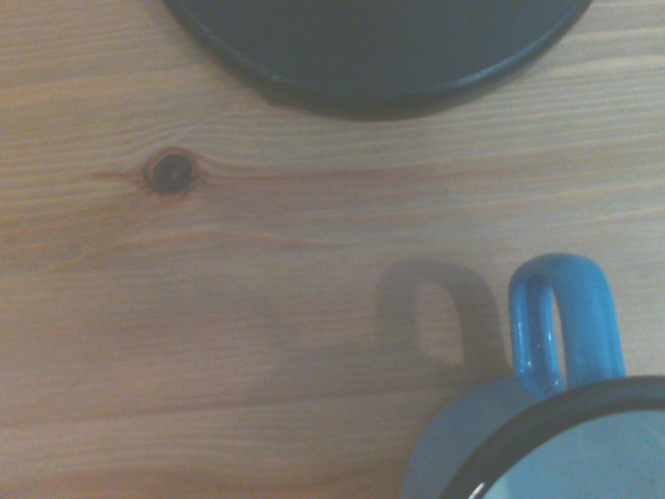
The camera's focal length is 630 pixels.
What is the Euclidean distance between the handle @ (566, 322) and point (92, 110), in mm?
156 mm
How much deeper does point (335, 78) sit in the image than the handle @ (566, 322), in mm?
61 mm
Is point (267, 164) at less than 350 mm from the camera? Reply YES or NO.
YES
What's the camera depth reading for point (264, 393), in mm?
192 mm
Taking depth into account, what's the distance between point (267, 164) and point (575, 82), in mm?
100 mm
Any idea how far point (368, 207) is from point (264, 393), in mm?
66 mm
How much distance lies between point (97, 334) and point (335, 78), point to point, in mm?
107 mm
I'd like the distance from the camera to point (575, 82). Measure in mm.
199 mm
